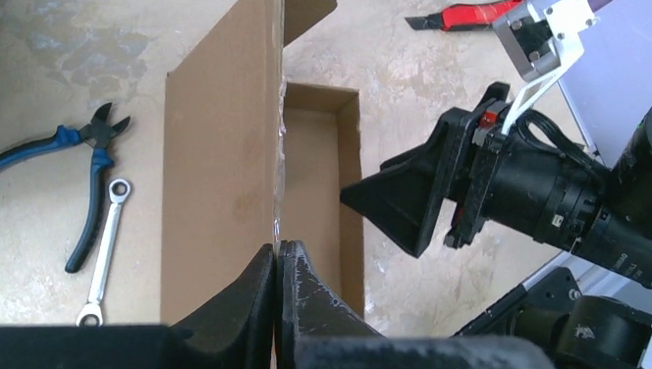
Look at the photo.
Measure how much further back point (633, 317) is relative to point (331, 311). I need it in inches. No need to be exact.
Depth difference is 12 inches.
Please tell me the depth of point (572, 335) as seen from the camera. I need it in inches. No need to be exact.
The depth is 16 inches.
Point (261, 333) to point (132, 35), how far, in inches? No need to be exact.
It comes to 16 inches.
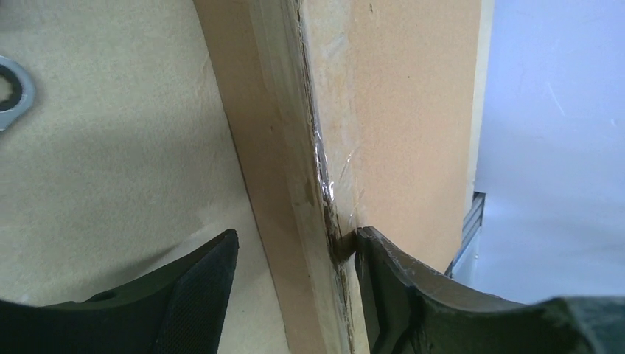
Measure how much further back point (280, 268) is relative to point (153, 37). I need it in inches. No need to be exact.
Depth difference is 2 inches.
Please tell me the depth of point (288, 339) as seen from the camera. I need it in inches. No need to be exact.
The depth is 9 inches.
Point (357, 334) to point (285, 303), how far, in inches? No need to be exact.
It comes to 2 inches.
